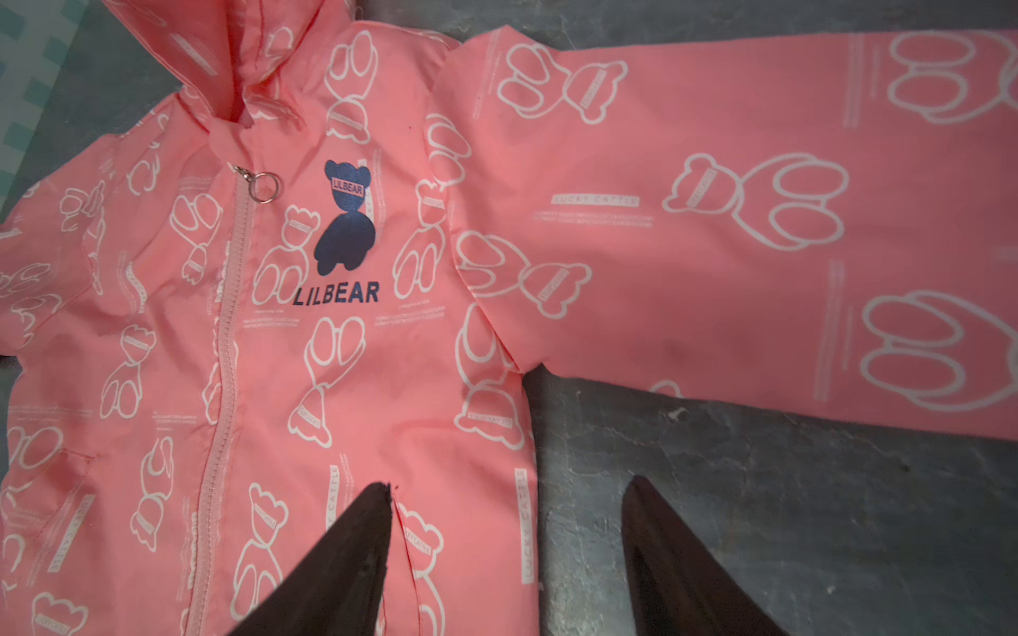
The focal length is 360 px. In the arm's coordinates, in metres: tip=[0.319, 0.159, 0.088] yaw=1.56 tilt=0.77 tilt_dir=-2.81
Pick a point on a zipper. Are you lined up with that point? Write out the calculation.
Zipper: at (213, 480)
Spot straight below the gripper: (554, 470)
Gap right in the picture ≈ -0.214 m
Gap up in the picture ≈ -0.016 m
Picture right, in the arm's axes = (cos(yaw), sin(yaw)) = (cos(1.56), sin(1.56)) = (0.011, 1.000)
Picture up, in the arm's axes = (-sin(yaw), cos(yaw)) = (-1.000, 0.011)
Move = gap right × picture right + gap up × picture up = -0.214 × (0.011, 1.000) + (-0.016) × (-1.000, 0.011) = (0.014, -0.214) m
Goal = tip + move = (0.319, 0.159) + (0.014, -0.214) = (0.333, -0.055) m
Length of the move = √(0.014² + (-0.214)²) = 0.214 m
Lined up (within 0.02 m)? 0.214 ≥ 0.02, so no
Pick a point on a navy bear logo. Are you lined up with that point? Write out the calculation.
Navy bear logo: at (344, 244)
Spot straight below the gripper: (554, 470)
Gap right in the picture ≈ -0.126 m
Gap up in the picture ≈ 0.118 m
Picture right, in the arm's axes = (cos(yaw), sin(yaw)) = (cos(1.56), sin(1.56)) = (0.011, 1.000)
Picture up, in the arm's axes = (-sin(yaw), cos(yaw)) = (-1.000, 0.011)
Move = gap right × picture right + gap up × picture up = -0.126 × (0.011, 1.000) + 0.118 × (-1.000, 0.011) = (-0.119, -0.125) m
Goal = tip + move = (0.319, 0.159) + (-0.119, -0.125) = (0.200, 0.034) m
Length of the move = √((-0.119)² + (-0.125)²) = 0.173 m
Lined up (within 0.02 m)? 0.173 ≥ 0.02, so no
